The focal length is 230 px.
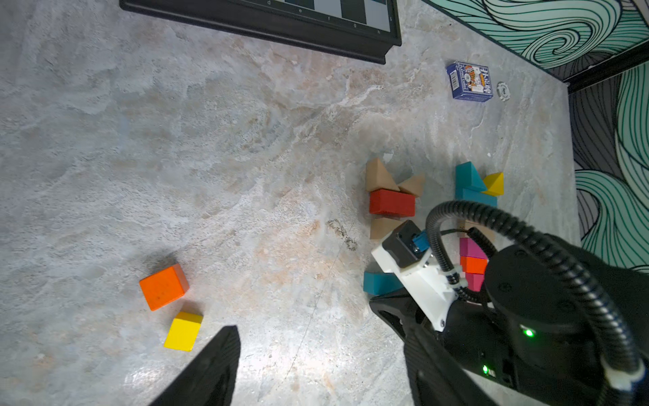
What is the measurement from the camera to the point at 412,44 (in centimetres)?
40.7

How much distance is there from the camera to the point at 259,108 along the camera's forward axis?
0.295 metres

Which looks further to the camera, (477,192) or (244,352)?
(477,192)

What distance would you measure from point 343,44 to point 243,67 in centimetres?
15.1

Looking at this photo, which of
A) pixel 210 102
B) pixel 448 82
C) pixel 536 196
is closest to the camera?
pixel 210 102

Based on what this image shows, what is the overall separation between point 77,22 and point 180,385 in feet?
1.168

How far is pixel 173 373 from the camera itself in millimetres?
232

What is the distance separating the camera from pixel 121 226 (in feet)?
0.754

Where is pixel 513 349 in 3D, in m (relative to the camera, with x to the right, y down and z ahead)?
(0.147, 0.100, 0.171)

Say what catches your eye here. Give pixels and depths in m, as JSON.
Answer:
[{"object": "small round token", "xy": [503, 91], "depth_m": 0.487}, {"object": "yellow cube", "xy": [183, 332], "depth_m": 0.219}, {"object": "blue card box", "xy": [469, 81], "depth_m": 0.421}, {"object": "teal wedge", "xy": [469, 178], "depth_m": 0.383}, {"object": "orange block", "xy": [474, 264], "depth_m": 0.381}, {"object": "red block", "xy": [391, 203], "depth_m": 0.316}]

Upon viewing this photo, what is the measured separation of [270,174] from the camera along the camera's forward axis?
29.0cm

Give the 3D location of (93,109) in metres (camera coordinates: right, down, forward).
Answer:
(-0.233, -0.094, 0.233)

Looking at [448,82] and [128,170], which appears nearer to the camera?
[128,170]

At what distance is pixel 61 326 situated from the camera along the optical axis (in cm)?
20.6

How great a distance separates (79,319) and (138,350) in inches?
2.28

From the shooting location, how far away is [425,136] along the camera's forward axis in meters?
0.393

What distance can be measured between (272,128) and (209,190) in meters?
0.108

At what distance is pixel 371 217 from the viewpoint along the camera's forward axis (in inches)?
13.21
